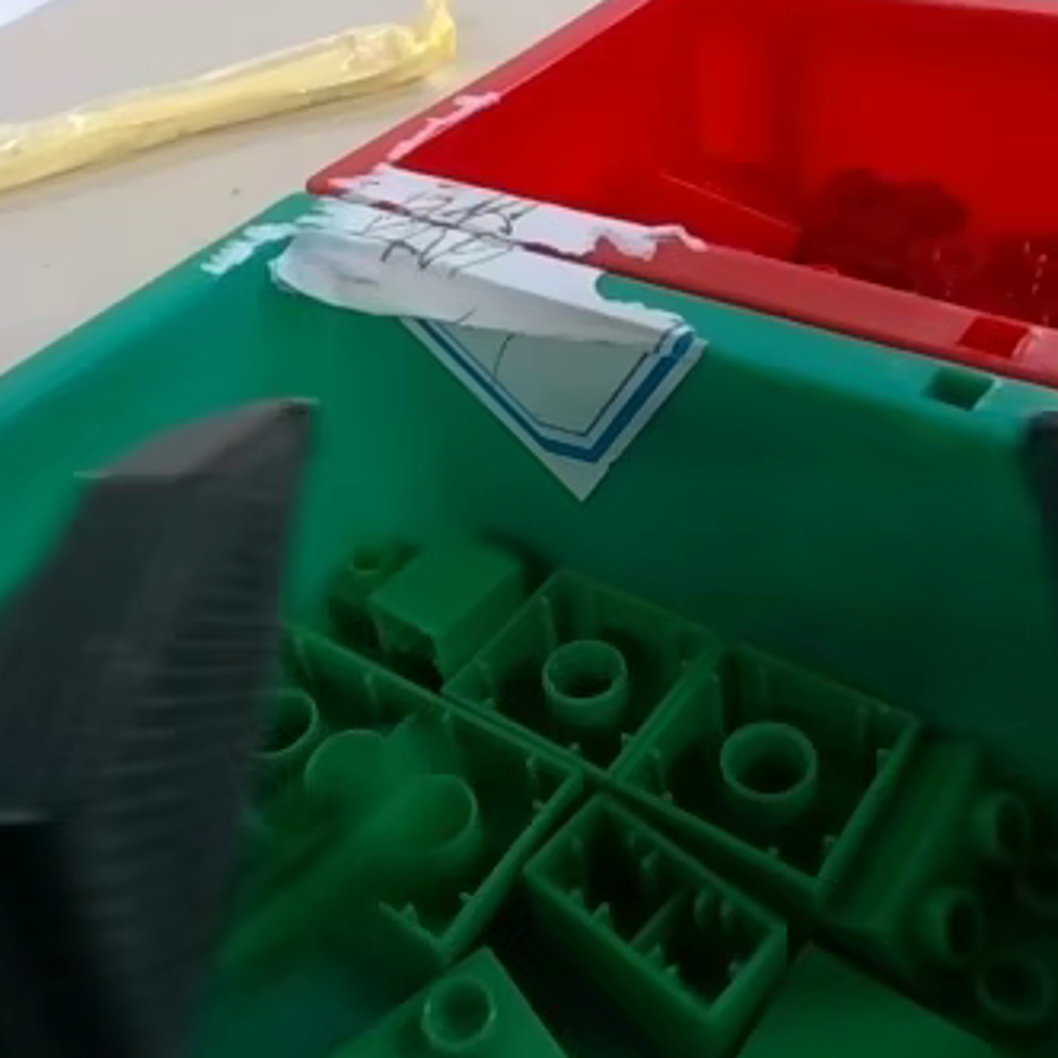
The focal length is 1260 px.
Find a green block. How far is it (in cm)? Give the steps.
Pixel: (686, 954)
Opposite edges: (535, 856), (756, 1013)
Size in pixels = sqrt((756 - 535)^2 + (1013 - 856)^2) = 271 px
Real size: about 3.5 cm
Depth = focal length * real size / size in pixels = 1260 * 3.5 / 271 = 16.3 cm
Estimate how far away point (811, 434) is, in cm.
16.9
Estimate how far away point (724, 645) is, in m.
0.20
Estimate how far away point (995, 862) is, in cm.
17.0
